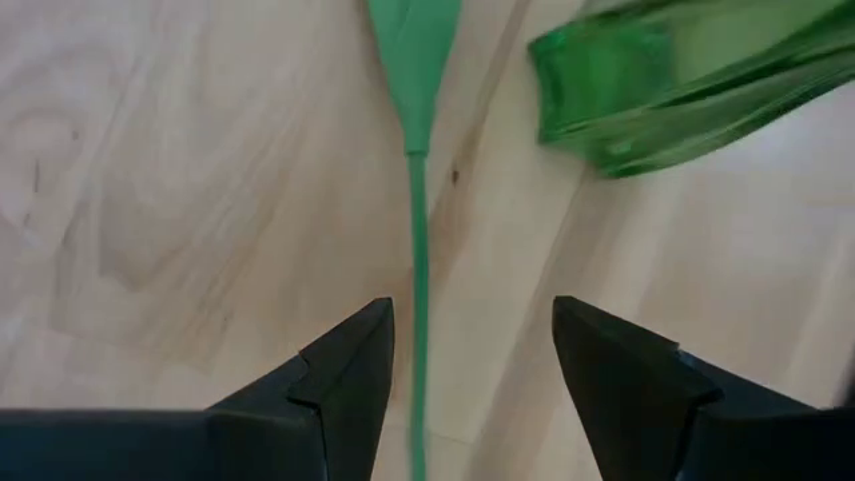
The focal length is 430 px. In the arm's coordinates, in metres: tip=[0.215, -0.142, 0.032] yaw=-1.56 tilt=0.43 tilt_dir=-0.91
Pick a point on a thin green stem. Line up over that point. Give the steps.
Thin green stem: at (418, 267)
Where the gripper would land: (422, 292)
Offset right in the picture: about -0.001 m
Offset up in the picture: about 0.008 m
Picture right, in the arm's axes = (cos(yaw), sin(yaw)) = (cos(-1.56), sin(-1.56)) = (0.011, -1.000)
Picture up, in the arm's axes = (-sin(yaw), cos(yaw)) = (1.000, 0.011)
Move = offset right * picture right + offset up * picture up = -0.001 * (0.011, -1.000) + 0.008 * (1.000, 0.011) = (0.008, 0.001) m
New position = tip + move = (0.215, -0.142) + (0.008, 0.001) = (0.223, -0.141) m
Length of the move = sqrt(0.008^2 + 0.001^2) = 0.008 m
Lined up to begin with (within 0.02 m)? 0.008 < 0.02, so yes
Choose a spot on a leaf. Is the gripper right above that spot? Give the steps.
Leaf: at (414, 54)
Where the gripper would land: (422, 292)
Offset right in the picture: about -0.006 m
Offset up in the picture: about 0.072 m
Picture right, in the arm's axes = (cos(yaw), sin(yaw)) = (cos(-1.56), sin(-1.56)) = (0.011, -1.000)
Picture up, in the arm's axes = (-sin(yaw), cos(yaw)) = (1.000, 0.011)
Move = offset right * picture right + offset up * picture up = -0.006 * (0.011, -1.000) + 0.072 * (1.000, 0.011) = (0.072, 0.007) m
New position = tip + move = (0.215, -0.142) + (0.072, 0.007) = (0.287, -0.135) m
Length of the move = sqrt(0.072^2 + 0.007^2) = 0.072 m
Lined up (within 0.02 m)? 0.072 >= 0.02, so no
